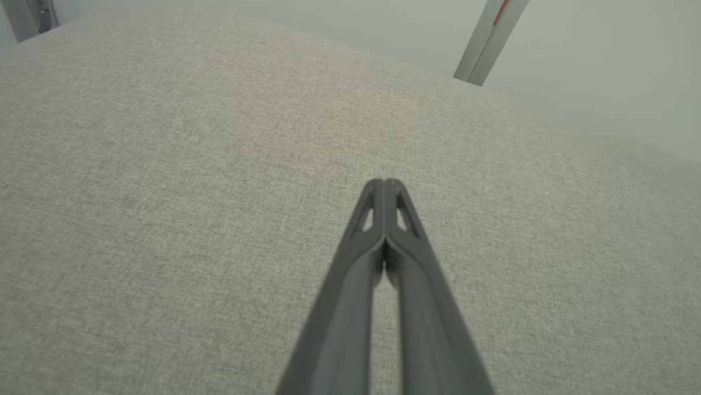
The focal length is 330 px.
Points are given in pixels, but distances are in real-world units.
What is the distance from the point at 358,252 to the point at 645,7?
0.86 m

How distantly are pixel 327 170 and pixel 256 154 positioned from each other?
51mm

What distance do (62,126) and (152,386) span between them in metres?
0.18

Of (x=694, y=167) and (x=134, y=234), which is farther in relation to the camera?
(x=694, y=167)

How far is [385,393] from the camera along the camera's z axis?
0.524 ft

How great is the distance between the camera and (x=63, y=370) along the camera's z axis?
142 millimetres

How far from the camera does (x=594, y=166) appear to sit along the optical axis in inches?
13.03

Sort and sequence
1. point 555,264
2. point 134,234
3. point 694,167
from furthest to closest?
1. point 694,167
2. point 555,264
3. point 134,234

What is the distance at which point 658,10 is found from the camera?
0.56 m

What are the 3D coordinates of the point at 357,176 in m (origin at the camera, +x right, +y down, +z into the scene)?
(0.005, -0.016, 0.237)

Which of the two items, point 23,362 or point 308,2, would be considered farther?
point 308,2

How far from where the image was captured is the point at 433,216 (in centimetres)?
22.7

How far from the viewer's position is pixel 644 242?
261mm

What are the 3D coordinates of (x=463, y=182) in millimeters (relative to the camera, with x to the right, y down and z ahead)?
(92, -13, 258)

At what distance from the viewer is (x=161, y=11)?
0.37 metres

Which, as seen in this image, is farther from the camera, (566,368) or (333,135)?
(333,135)

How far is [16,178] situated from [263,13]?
645 millimetres

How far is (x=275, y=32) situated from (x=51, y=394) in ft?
1.24

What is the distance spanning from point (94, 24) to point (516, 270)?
451 millimetres

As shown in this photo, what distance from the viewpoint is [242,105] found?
0.27 metres

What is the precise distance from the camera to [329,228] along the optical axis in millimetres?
205

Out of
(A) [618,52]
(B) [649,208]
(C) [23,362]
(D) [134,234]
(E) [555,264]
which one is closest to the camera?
(C) [23,362]

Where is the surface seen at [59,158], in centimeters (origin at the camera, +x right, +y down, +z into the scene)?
(-17.5, -2.3, 19.9)
